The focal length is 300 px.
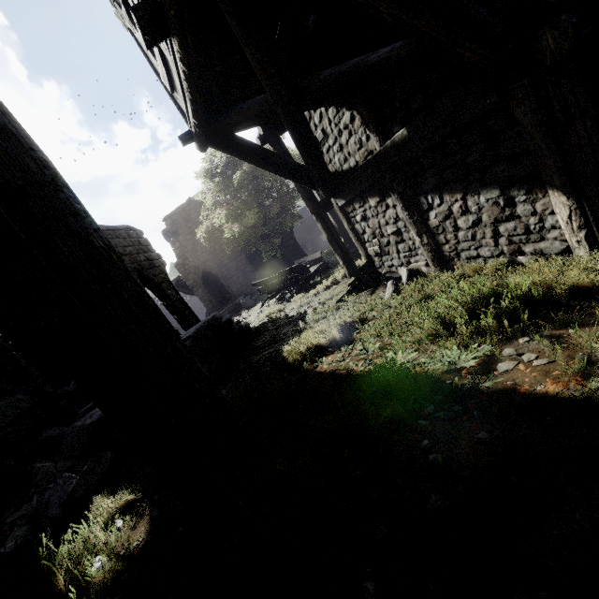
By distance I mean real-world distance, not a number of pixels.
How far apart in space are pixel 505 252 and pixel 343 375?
2902mm

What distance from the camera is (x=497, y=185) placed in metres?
3.69

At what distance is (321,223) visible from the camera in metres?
9.79

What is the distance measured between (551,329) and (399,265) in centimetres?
438

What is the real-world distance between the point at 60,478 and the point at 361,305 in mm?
5221

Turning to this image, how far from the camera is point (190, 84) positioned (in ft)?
14.8

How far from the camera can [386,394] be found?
2492 mm

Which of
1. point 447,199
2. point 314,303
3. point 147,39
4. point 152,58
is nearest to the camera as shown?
point 147,39

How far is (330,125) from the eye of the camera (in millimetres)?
6043

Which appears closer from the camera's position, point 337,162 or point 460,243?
point 460,243

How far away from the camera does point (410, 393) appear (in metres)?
2.26

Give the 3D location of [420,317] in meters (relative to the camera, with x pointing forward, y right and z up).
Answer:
(3.86, 1.56, -0.24)

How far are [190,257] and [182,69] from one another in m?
25.1

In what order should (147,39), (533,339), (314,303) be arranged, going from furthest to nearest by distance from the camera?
1. (314,303)
2. (147,39)
3. (533,339)

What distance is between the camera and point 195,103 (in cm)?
499

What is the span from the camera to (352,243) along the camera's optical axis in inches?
551

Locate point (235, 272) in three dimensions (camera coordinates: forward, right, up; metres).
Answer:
(28.48, -6.10, 2.54)

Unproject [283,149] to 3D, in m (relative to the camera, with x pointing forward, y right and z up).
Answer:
(9.16, -0.50, 4.59)

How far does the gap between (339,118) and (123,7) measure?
442 cm

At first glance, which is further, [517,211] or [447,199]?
[447,199]

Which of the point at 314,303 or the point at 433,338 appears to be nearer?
the point at 433,338

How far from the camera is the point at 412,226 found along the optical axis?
541 centimetres

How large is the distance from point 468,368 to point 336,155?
17.8 feet
